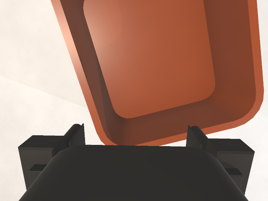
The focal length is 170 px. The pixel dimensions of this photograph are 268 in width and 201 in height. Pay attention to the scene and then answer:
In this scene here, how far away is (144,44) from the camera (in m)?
0.238

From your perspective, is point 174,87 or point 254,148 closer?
point 174,87

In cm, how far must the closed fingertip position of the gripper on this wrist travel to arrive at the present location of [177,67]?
15.0

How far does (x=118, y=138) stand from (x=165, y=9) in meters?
0.177

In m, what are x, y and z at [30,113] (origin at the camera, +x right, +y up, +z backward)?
(-0.160, -0.020, -0.265)

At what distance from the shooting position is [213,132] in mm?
178

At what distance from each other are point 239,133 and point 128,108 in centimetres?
18.3

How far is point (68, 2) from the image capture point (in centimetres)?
17.1

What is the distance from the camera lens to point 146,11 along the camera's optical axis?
8.98 inches

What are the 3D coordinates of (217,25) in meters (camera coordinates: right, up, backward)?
(0.101, 0.090, -0.205)

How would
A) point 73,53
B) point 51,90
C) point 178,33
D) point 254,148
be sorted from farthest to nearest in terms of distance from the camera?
1. point 254,148
2. point 51,90
3. point 178,33
4. point 73,53

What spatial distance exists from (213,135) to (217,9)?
0.601 feet

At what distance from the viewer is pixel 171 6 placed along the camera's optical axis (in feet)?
0.744

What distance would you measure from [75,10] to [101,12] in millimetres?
47

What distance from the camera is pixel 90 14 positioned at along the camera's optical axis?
22.9 cm

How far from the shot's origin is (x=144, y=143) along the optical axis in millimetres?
181

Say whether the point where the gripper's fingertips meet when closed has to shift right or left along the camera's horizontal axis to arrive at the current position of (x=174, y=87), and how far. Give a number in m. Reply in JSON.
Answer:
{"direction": "right", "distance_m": 0.059}

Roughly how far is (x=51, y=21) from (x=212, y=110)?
243 mm

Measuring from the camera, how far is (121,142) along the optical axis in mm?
189

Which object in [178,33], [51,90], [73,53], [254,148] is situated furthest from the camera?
[254,148]

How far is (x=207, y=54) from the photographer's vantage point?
0.242 meters

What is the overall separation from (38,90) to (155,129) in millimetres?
183

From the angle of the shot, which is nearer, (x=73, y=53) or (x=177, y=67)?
(x=73, y=53)

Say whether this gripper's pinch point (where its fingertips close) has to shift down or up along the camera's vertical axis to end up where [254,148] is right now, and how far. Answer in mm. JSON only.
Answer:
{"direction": "down", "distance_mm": 51}

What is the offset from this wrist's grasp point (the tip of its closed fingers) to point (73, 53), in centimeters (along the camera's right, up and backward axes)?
(-5.7, 7.3, -2.4)

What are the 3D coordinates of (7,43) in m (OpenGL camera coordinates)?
(-0.177, 0.079, -0.240)
